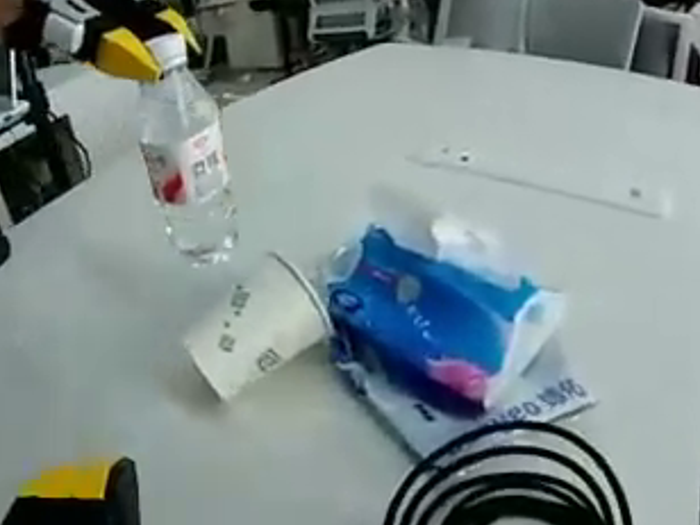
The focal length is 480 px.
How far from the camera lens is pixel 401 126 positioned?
66.3 cm

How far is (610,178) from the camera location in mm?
484

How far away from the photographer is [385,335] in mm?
289

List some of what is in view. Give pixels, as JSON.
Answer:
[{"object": "water bottle", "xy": [187, 164]}, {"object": "coiled black cable", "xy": [505, 521]}]

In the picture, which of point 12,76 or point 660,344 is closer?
point 660,344

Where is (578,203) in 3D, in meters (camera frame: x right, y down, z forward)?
(0.231, -0.060, 0.447)

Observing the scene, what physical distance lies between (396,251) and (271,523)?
18.3 centimetres

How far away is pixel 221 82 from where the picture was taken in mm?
3952

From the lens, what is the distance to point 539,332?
27.0 centimetres

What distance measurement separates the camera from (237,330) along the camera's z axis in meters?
0.28

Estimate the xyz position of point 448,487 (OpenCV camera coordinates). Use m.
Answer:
(0.050, 0.120, 0.232)

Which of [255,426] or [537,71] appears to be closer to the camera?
[255,426]

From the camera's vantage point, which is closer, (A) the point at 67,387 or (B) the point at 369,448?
(B) the point at 369,448

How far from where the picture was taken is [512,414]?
0.24 meters

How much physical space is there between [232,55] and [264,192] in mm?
4137

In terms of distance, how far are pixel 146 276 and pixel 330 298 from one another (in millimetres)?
219

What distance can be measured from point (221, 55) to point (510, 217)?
14.409ft

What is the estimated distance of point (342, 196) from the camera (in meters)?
0.51
